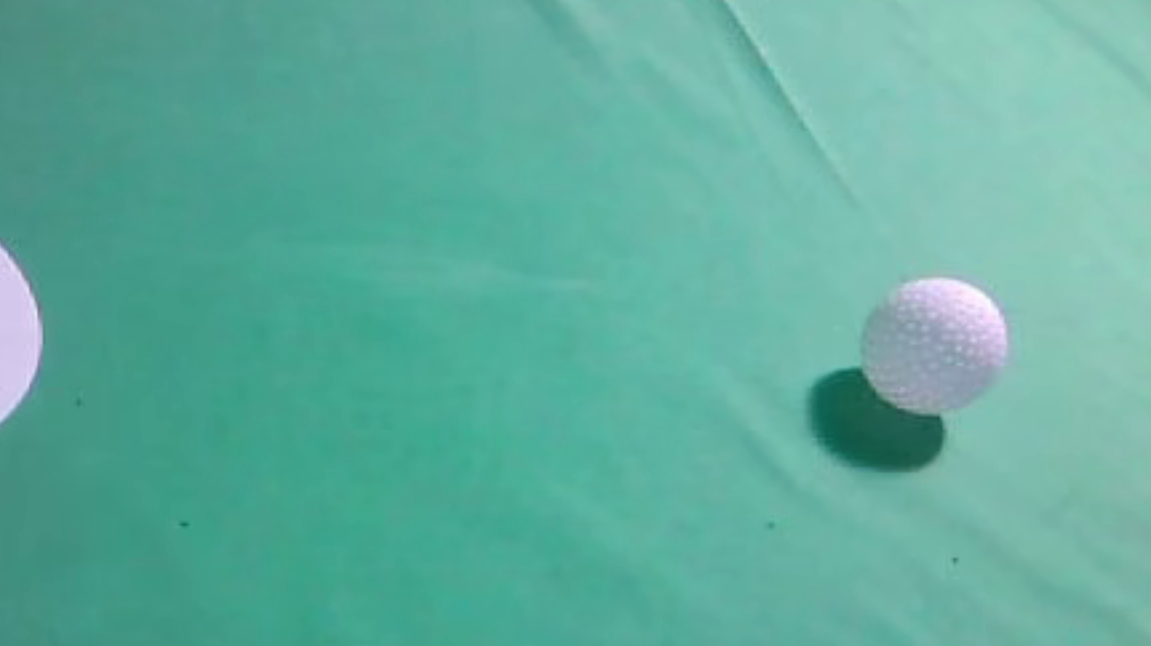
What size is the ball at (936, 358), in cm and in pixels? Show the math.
Physical size ≈ 3.8 cm
Opposite edges: (936, 278), (936, 412)
Apparent size = 412 - 278 = 134 px
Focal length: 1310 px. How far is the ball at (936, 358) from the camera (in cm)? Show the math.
Distance = focal length · physical size / apparent size = 1310 · 3.8 / 134 = 37.1 cm
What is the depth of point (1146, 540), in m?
0.381
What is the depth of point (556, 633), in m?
0.306
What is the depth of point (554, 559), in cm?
32.2
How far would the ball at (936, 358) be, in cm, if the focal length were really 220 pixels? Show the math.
Distance = focal length · physical size / apparent size = 220 · 3.8 / 134 = 6.2 cm
